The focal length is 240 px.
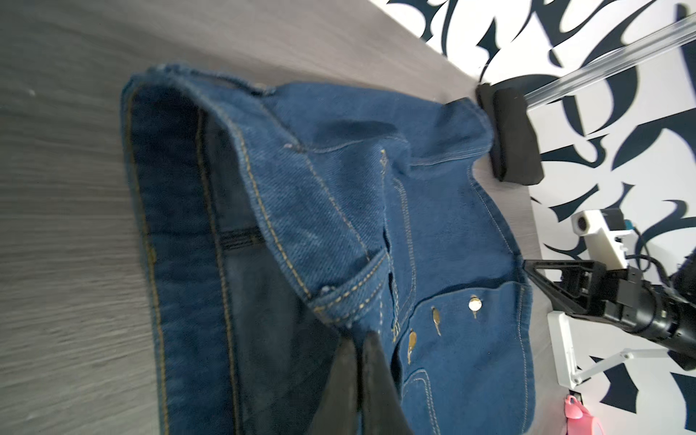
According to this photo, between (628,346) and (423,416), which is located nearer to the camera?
(423,416)

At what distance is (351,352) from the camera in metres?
0.080

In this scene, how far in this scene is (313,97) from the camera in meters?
0.228

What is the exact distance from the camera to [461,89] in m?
0.491

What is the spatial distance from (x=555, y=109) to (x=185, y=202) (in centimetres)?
85.9

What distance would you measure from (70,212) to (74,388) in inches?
3.32

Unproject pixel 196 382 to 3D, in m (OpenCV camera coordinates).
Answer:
(-0.099, 0.101, 0.150)

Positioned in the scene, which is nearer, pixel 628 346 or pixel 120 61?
pixel 120 61

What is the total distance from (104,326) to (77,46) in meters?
0.153

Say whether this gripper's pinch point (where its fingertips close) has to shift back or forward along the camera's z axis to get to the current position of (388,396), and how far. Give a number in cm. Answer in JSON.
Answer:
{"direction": "back", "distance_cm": 3.1}

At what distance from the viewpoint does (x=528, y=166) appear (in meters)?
0.539

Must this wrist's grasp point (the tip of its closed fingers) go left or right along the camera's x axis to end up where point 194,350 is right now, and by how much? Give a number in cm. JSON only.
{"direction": "left", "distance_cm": 10.1}

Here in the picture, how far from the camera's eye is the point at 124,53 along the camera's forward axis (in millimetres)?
159

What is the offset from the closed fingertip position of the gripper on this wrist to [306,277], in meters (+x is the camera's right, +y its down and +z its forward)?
(-0.020, -0.024, 0.005)

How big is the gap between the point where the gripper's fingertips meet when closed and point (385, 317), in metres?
0.021

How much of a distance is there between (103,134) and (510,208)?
63.6 cm

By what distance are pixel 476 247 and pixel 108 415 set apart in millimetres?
390

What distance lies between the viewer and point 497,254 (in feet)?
1.263

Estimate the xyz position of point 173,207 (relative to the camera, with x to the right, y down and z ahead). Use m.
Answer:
(-0.120, -0.001, 0.160)

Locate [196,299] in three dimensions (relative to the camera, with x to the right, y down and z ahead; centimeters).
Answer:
(-10.4, 5.5, 15.8)

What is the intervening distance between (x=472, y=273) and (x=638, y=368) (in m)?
0.551

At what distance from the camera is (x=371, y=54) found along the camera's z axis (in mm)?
324

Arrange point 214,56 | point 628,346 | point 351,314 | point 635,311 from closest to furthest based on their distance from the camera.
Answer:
1. point 351,314
2. point 214,56
3. point 635,311
4. point 628,346

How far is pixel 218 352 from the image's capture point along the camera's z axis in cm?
15.8

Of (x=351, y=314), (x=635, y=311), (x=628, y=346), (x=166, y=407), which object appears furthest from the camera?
(x=628, y=346)

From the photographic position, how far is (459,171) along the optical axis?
14.28 inches

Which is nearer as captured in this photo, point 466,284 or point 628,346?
point 466,284
